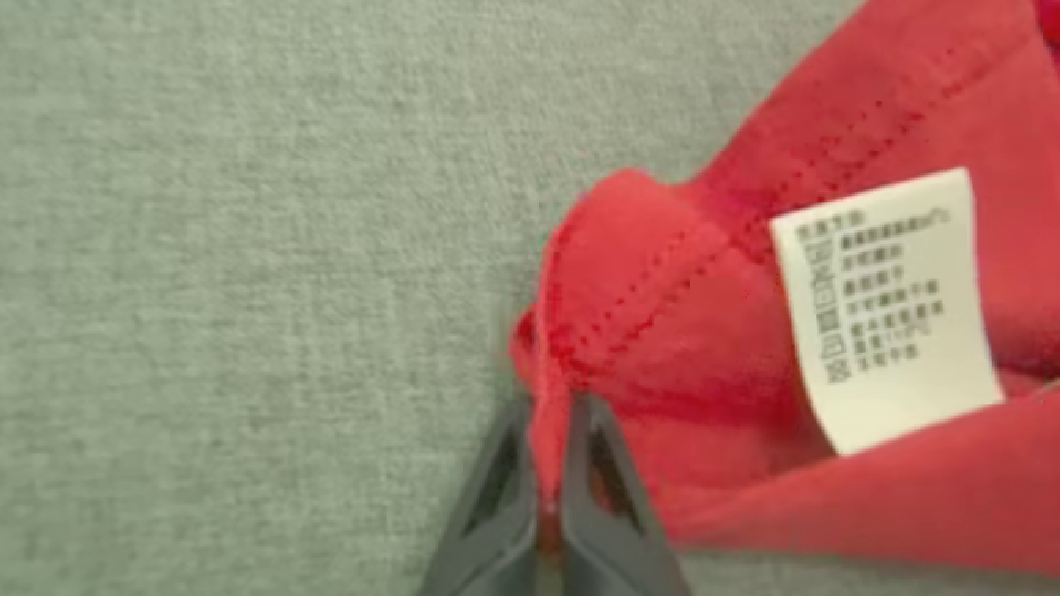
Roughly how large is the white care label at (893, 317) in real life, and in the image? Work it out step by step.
Real span ≈ 3.1 cm
Edge pixels: (868, 191), (916, 430)
Span in pixels = √((916 - 868)² + (430 - 191)²) = 244 px
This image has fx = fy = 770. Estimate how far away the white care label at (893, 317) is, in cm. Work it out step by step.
Depth = focal length × real span / span in pixels = 770 × 3.1 / 244 = 9.8 cm
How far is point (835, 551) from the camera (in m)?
0.10
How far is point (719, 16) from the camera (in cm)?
14.4
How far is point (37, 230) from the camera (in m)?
0.10
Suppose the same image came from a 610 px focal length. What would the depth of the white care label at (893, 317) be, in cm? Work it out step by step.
Depth = focal length × real span / span in pixels = 610 × 3.1 / 244 = 7.8 cm
